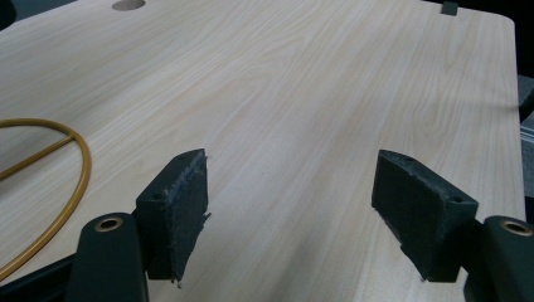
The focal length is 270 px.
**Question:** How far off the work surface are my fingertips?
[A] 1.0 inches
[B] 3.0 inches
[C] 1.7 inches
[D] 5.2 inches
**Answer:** B

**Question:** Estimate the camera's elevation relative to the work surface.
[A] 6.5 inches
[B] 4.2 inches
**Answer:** A

